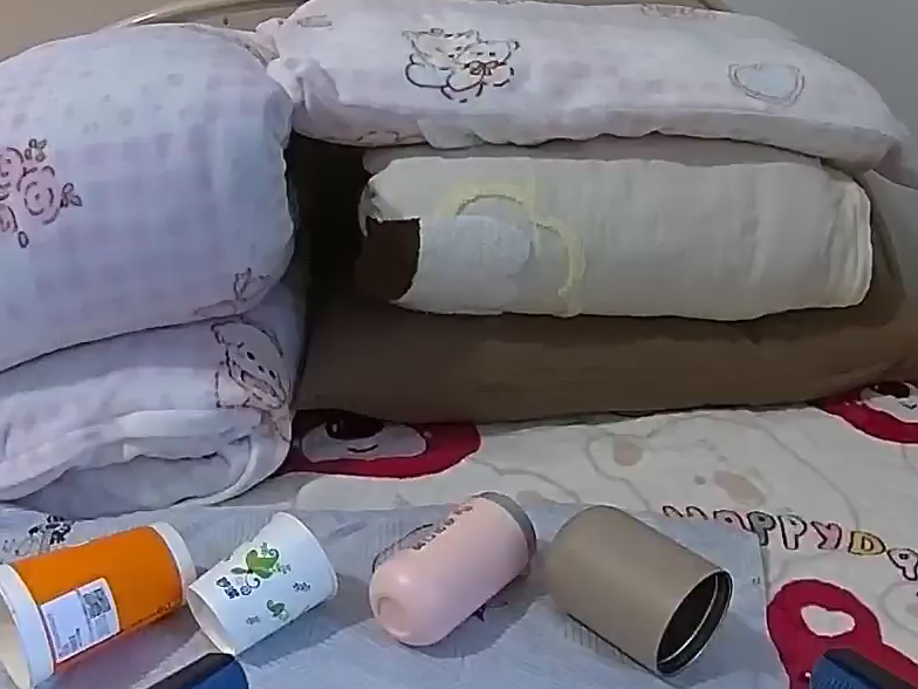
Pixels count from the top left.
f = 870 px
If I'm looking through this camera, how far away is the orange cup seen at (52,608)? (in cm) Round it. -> 45 centimetres
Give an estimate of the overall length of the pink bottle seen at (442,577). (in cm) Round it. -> 12 centimetres
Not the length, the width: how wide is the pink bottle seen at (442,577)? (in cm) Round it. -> 6 centimetres
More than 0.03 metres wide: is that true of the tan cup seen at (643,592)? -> yep
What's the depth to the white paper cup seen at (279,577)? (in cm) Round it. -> 52 centimetres
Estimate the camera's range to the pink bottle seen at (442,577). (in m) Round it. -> 0.53 metres
